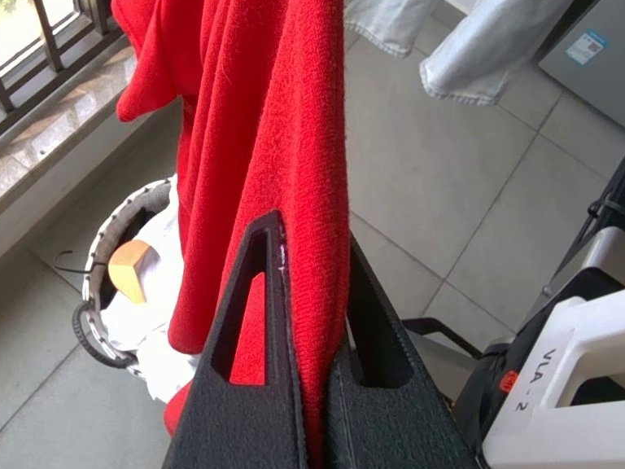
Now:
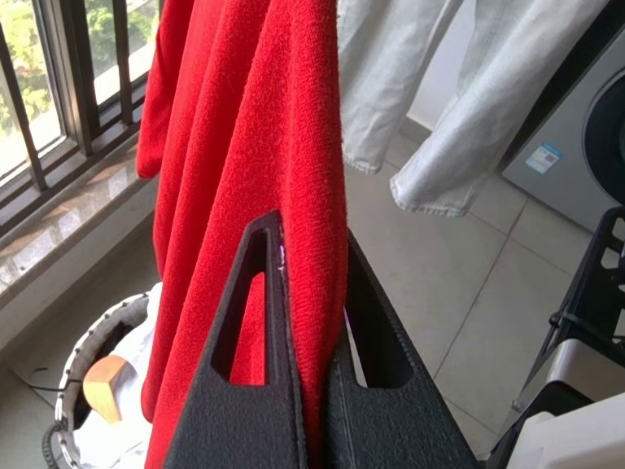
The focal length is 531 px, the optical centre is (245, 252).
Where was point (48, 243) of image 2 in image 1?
[66, 128]
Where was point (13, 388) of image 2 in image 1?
[38, 272]
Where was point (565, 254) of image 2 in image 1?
[596, 153]
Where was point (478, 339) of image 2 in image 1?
[497, 235]
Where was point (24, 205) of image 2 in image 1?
[40, 86]
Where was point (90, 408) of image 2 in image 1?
[116, 289]
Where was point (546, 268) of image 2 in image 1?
[574, 166]
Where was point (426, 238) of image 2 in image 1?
[452, 132]
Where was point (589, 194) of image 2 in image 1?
out of view
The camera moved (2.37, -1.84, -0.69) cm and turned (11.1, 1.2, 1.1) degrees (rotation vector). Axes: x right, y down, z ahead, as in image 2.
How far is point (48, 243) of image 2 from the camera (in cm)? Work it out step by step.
In image 1: (66, 128)
Lens distortion: small
With the camera's turn undone = (66, 128) rotated by (-11.1, -1.2, -1.1) degrees = (57, 236)
Shift in x = 57 - 48 = 9 px, too small to triangulate
Depth by eye: about 114.2 cm
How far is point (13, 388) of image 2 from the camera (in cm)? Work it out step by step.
In image 1: (38, 272)
Lens distortion: small
With the camera's turn undone = (38, 272) rotated by (-11.1, -1.2, -1.1) degrees = (21, 382)
Shift in x = 21 - 13 = 8 px, too small to triangulate
Depth by eye: about 125.7 cm
